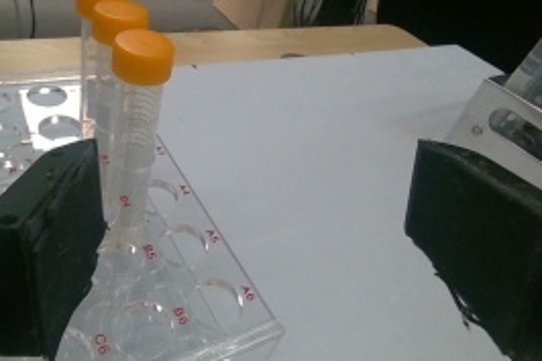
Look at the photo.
Side to side, the width of the orange cap @ <141, 58> is about 0.02 metres.
The distance from the camera to the orange cap @ <141, 58> comes out to 0.14 metres.
